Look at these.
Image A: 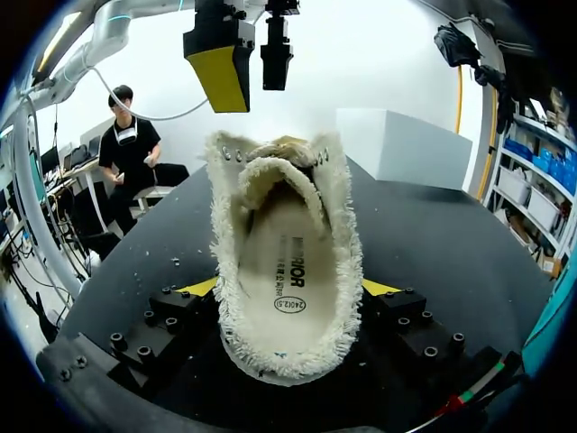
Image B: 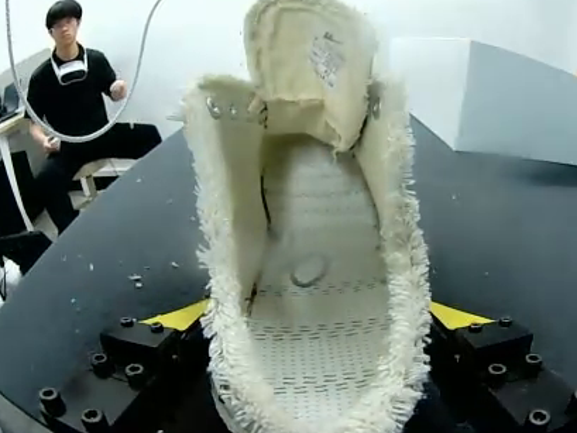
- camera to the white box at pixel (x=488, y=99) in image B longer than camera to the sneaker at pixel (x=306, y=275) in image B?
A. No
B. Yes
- B
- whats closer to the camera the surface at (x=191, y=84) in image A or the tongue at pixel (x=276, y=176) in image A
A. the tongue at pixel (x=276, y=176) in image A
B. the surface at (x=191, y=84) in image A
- A
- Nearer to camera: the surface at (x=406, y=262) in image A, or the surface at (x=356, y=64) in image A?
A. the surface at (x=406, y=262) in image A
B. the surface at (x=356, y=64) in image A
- A
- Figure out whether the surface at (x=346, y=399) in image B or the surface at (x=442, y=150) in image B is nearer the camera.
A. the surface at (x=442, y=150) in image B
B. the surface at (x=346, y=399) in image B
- B
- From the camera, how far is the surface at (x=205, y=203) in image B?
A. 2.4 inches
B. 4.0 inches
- B
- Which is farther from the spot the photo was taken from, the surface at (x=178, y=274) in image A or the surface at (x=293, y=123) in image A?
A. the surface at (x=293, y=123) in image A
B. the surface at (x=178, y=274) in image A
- A
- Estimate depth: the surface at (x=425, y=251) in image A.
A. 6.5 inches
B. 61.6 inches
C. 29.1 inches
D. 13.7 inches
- A
